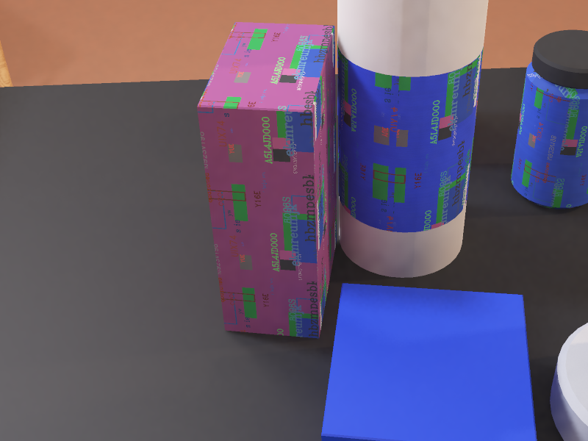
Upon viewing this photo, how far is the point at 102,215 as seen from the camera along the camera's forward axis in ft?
2.164

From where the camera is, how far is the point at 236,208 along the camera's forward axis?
1.623 ft

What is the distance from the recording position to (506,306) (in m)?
0.492

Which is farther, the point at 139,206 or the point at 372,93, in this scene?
the point at 139,206

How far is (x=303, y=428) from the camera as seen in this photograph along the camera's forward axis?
1.635 ft

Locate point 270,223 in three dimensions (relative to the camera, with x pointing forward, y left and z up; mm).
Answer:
(498, 13, -1)

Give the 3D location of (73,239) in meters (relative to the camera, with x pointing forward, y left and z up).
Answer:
(0.639, 0.162, -0.014)

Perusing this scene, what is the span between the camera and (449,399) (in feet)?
1.451

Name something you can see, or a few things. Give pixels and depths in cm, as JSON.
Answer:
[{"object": "box", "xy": [273, 175], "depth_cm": 47.6}]

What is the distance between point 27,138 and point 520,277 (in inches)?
16.81

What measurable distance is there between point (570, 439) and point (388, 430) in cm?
11.4

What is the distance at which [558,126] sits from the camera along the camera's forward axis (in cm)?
59.6

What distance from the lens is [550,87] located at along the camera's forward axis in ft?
1.927

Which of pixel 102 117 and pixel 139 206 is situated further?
pixel 102 117

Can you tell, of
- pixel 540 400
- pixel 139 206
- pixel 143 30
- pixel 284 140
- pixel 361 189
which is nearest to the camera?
pixel 284 140

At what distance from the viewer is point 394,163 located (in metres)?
0.536

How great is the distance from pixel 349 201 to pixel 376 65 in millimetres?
111

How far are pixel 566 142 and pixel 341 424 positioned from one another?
28.2 centimetres
